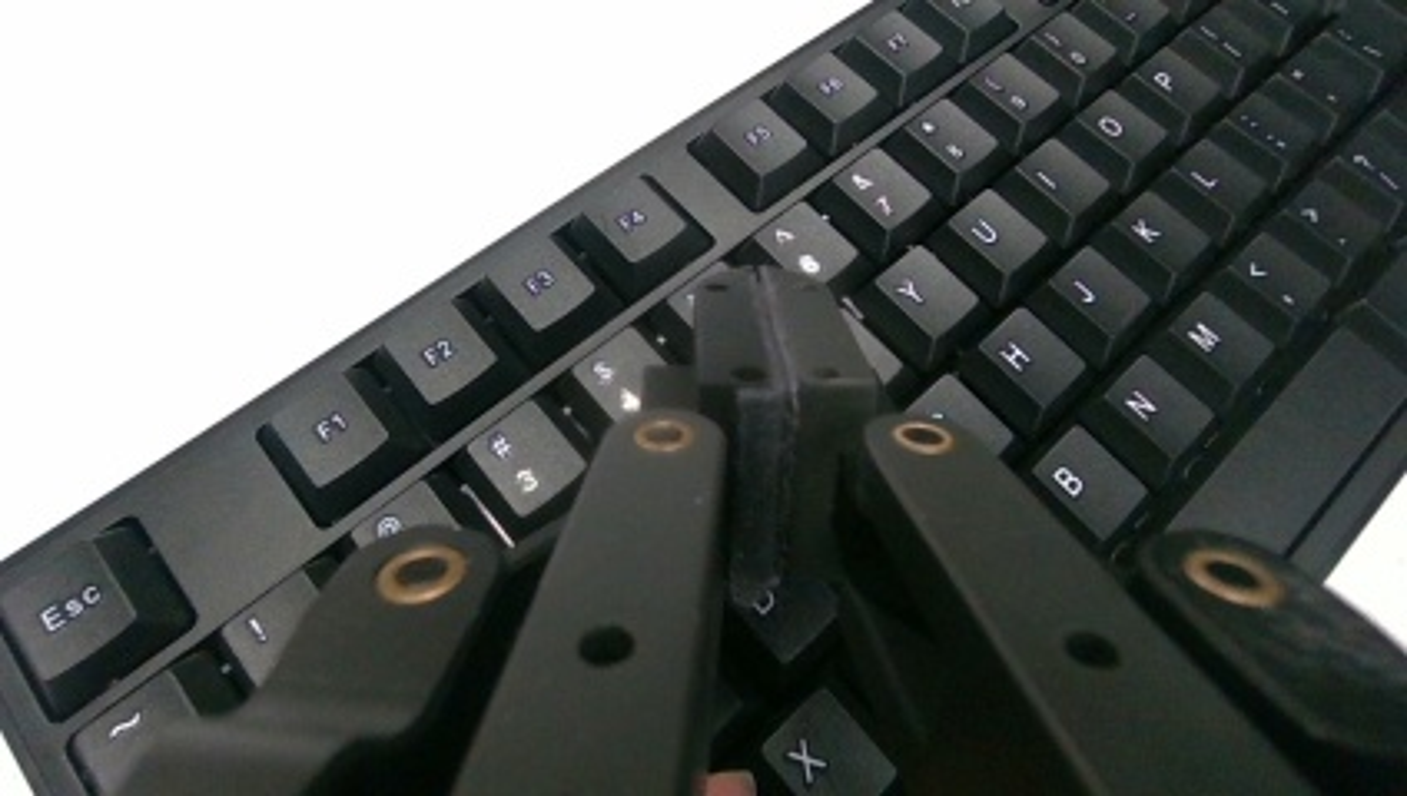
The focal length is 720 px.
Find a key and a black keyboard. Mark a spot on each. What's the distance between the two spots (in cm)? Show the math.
Key: at (94, 611), depth ≈ 9.2 cm
Black keyboard: at (1083, 187), depth ≈ 12.8 cm
Gap across the image ≈ 16.1 cm
Depth gap = 12.8 - 9.2 = 3.6 cm
Distance = √(gap across the image² + depth gap²) = √(16.1² + 3.6²) = 16.5 cm
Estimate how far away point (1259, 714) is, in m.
0.052
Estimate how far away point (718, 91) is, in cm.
16.2
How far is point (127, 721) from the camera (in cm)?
8.8
